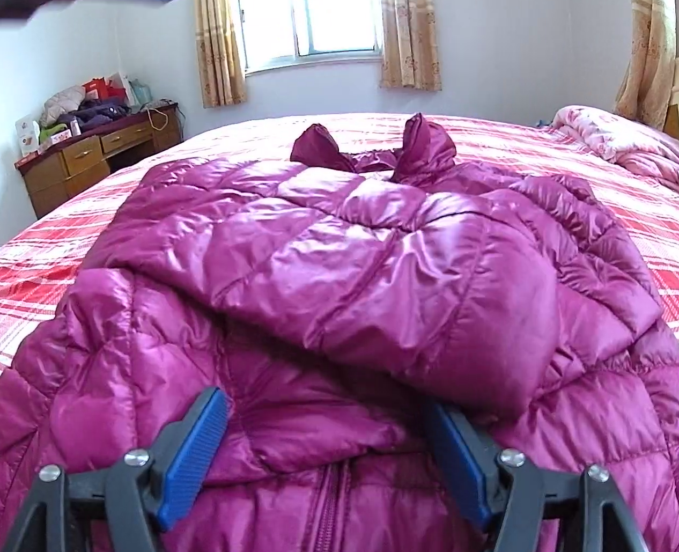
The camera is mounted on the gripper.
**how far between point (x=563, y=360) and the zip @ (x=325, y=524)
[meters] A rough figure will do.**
I'd say 0.11 meters.

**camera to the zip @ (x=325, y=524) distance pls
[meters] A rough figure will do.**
The depth is 0.08 meters.

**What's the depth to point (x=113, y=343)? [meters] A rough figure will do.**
I'd say 0.11 meters.

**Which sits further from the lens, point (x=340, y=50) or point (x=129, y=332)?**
Point (x=340, y=50) sits farther back.

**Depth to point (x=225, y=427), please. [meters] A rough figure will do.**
Approximately 0.10 meters.

